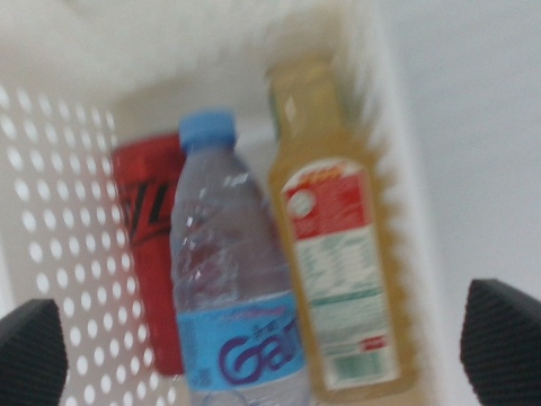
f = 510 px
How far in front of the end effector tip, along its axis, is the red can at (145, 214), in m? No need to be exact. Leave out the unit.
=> 0.19
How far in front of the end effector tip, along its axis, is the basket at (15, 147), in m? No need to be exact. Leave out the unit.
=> 0.14
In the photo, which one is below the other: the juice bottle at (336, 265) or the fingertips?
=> the fingertips
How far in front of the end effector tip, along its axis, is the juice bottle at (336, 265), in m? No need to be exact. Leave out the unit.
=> 0.13
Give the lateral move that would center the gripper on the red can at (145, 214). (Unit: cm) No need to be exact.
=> left by 6
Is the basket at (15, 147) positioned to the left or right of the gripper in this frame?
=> left
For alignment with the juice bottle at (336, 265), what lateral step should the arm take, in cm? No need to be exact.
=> right by 4
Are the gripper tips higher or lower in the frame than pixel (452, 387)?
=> higher
